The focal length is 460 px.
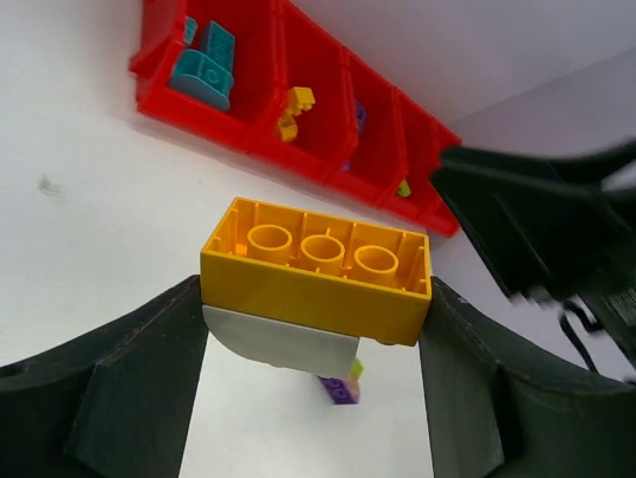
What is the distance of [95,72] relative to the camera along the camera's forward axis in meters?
0.392

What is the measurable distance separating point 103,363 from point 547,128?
2.744ft

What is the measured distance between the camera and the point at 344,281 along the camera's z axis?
0.398ft

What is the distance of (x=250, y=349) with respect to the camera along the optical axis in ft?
0.453

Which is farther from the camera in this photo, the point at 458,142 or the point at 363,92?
the point at 458,142

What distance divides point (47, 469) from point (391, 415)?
1.930 feet

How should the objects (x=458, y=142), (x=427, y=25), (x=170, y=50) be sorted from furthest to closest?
(x=458, y=142) → (x=427, y=25) → (x=170, y=50)

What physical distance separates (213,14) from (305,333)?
1.548 ft

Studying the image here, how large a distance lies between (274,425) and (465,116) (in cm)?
66.6

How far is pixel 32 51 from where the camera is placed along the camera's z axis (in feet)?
1.160

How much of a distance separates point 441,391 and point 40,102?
36.8 cm

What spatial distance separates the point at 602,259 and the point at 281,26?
15.44 inches

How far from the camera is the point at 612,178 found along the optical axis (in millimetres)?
217

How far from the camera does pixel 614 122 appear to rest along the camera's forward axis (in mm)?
706

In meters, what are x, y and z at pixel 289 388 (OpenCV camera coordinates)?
(-0.029, 0.153, 0.474)

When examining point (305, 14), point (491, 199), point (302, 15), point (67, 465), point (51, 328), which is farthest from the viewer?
point (305, 14)

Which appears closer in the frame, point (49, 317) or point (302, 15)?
point (49, 317)

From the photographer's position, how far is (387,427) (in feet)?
1.934

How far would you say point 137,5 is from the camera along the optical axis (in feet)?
1.456

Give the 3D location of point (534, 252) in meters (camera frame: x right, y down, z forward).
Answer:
(0.112, 0.007, 0.236)

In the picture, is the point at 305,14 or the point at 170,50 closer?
the point at 170,50

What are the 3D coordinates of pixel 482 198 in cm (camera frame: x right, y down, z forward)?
(8.7, -2.1, 24.0)

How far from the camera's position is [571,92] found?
0.754m
